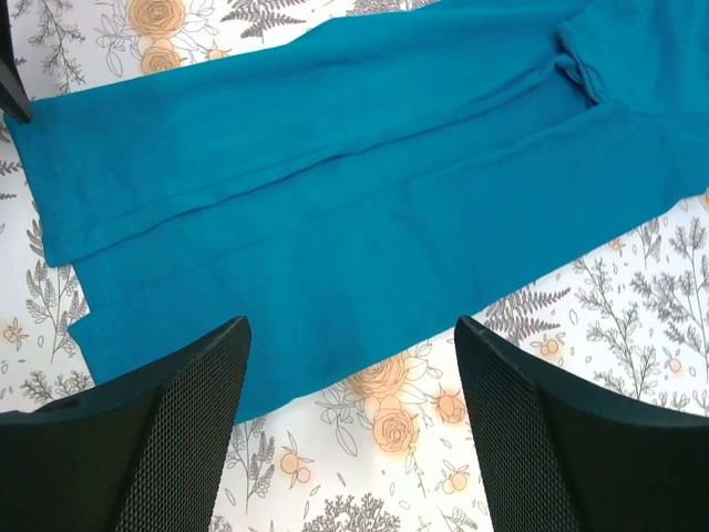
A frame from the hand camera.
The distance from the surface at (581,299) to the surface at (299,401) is 206 mm.
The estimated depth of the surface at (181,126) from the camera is 288 mm.
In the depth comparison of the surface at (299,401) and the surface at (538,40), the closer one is the surface at (299,401).
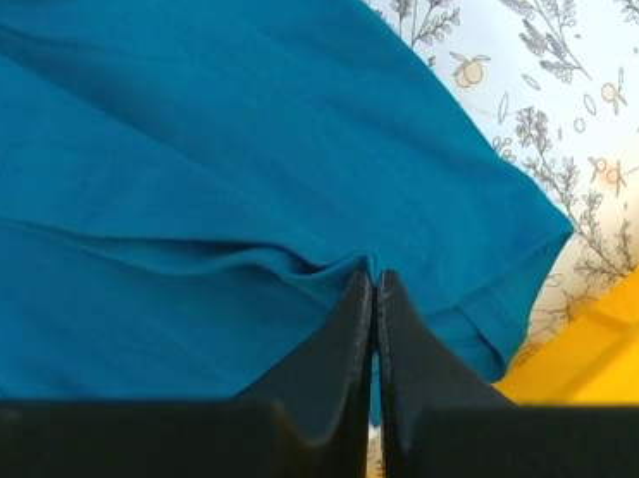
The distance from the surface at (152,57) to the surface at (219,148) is 40 mm.
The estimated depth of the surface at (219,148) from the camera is 258 mm.
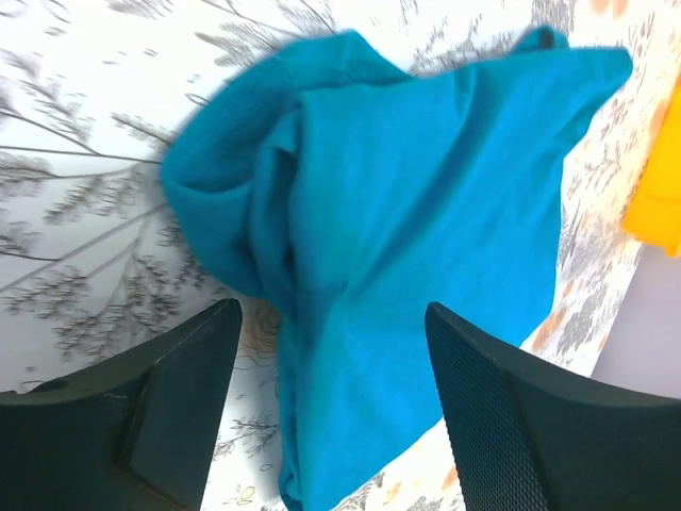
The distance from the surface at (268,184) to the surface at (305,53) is 45 mm.
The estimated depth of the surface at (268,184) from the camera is 123 mm.
